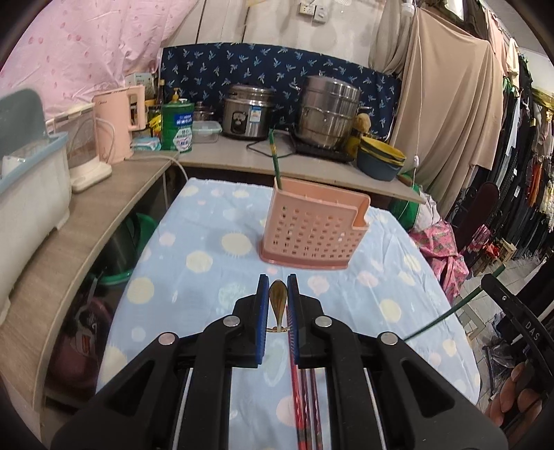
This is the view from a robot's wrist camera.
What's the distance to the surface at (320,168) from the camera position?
81.8cm.

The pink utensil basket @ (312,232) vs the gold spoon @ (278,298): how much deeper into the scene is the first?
Close to 23.4cm.

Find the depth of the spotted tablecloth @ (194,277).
The depth is 32.8cm.

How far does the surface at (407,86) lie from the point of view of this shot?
Estimated at 86.7cm.

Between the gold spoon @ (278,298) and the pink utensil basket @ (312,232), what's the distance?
It comes to 24.3cm.

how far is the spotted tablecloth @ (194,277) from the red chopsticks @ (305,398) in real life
The distance is about 25.4cm.

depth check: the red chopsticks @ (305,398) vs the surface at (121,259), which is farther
The surface at (121,259).

